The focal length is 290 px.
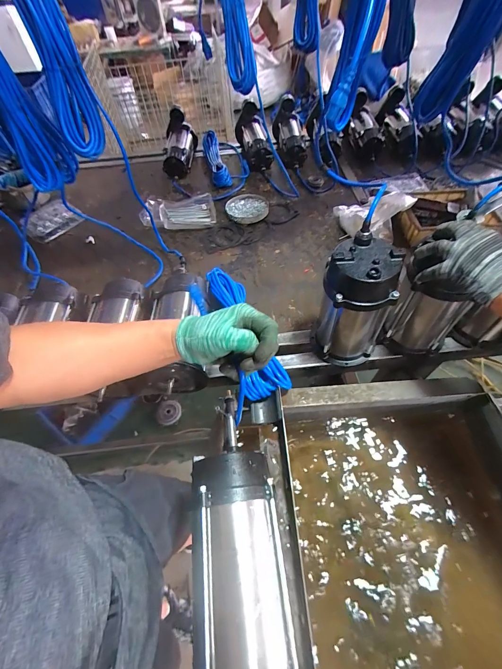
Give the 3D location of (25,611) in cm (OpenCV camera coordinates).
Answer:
(-17.7, 21.7, 23.1)

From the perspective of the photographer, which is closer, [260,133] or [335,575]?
[335,575]

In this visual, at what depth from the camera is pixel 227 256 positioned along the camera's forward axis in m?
0.87

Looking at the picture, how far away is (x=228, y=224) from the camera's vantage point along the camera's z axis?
37.01 inches

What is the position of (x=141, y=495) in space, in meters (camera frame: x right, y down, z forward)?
(-0.189, 0.277, 0.507)

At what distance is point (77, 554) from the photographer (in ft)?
0.98

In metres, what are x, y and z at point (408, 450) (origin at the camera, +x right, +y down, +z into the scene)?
(0.358, 0.264, 0.669)

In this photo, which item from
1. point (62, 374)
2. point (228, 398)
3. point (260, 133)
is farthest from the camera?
point (260, 133)

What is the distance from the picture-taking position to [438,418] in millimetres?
673

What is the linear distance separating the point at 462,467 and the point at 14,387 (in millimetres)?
800

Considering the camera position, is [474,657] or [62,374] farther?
[474,657]

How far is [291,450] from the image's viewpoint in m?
0.67

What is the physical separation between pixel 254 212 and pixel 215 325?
0.70 meters

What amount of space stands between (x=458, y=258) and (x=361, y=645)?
0.64 m

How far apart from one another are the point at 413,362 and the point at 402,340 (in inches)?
4.27

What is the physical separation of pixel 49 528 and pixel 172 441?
3.089 ft

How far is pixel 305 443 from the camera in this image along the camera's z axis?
2.197 ft

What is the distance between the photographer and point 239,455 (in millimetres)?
419

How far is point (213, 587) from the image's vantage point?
1.132 feet

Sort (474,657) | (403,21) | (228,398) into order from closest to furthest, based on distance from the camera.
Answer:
(228,398), (474,657), (403,21)

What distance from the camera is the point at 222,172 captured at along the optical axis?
3.414 ft

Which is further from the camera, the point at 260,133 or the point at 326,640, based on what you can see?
the point at 260,133

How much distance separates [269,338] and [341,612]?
1.701ft
